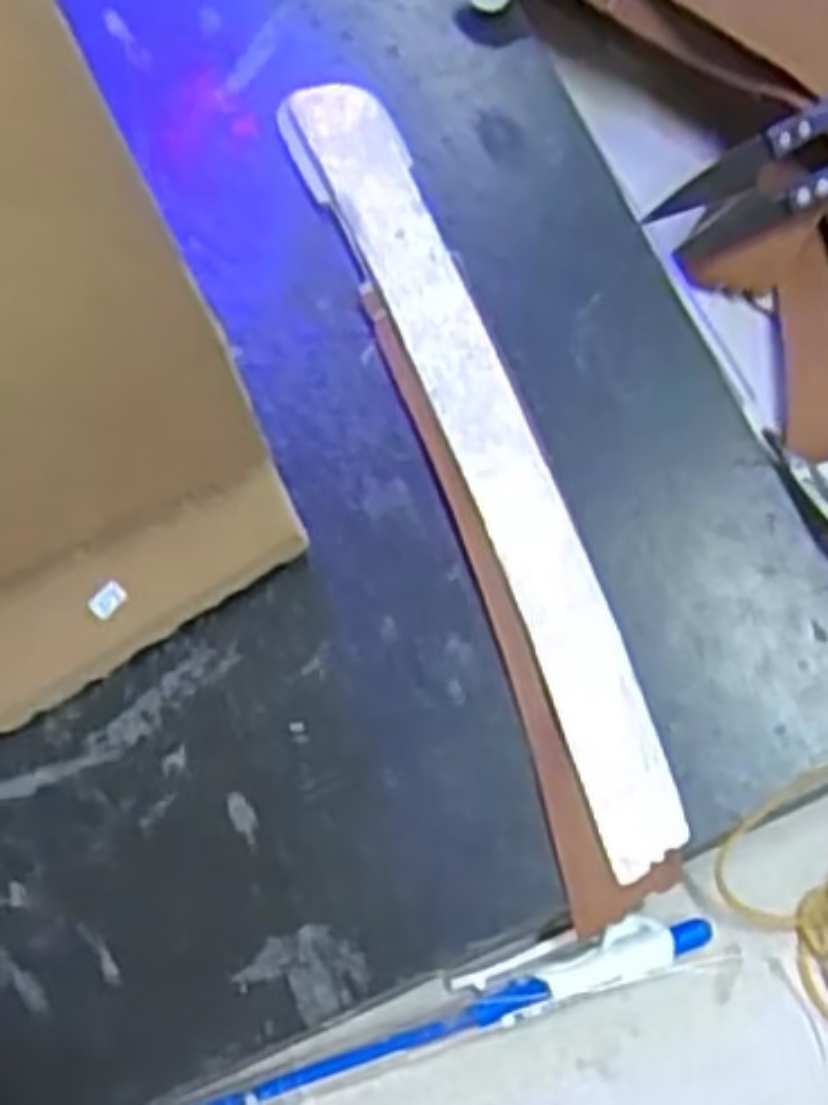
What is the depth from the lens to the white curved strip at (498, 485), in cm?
30.3
